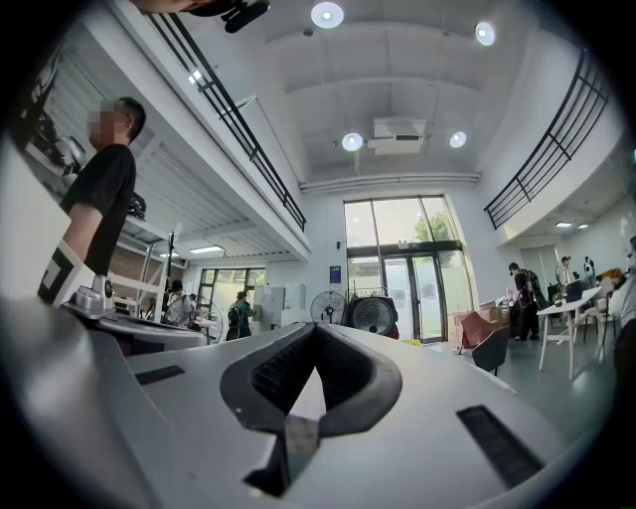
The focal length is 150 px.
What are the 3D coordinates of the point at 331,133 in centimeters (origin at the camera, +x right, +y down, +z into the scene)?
(40.3, -346.2, 372.5)

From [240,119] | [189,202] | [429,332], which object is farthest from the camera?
[429,332]

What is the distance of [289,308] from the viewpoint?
3.506 metres

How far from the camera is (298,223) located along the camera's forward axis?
4156mm

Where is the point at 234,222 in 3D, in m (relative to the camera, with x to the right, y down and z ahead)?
(-1.624, -0.580, 2.677)

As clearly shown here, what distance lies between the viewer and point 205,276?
5.292m

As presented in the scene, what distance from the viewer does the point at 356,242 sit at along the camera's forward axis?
4.258 metres

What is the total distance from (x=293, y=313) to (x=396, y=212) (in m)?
4.169

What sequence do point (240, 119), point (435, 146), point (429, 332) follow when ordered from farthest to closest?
point (435, 146), point (429, 332), point (240, 119)

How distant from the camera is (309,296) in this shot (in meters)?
3.799

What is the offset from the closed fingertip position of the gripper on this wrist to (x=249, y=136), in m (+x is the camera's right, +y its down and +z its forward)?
(-1.116, -1.969, 1.904)

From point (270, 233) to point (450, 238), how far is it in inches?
195.03

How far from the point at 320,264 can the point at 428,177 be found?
4.317 meters

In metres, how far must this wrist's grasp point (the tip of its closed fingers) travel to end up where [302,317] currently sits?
3.741

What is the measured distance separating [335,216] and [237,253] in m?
3.281

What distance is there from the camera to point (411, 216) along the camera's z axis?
4148 millimetres

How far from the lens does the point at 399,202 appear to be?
4.415m

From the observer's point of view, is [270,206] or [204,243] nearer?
[270,206]

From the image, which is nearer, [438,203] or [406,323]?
[406,323]

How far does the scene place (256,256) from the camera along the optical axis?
4.564 meters

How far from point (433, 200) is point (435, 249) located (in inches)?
72.08

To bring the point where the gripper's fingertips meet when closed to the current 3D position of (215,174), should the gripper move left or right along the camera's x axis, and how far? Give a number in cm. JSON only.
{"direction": "left", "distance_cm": 109.3}

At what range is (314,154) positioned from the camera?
4.446 metres

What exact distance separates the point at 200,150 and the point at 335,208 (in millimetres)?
3928

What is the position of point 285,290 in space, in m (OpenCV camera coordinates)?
(-0.805, 0.978, 3.682)

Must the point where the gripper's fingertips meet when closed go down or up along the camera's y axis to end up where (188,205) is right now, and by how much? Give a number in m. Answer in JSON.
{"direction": "up", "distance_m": 0.869}

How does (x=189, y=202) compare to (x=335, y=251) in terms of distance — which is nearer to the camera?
(x=189, y=202)
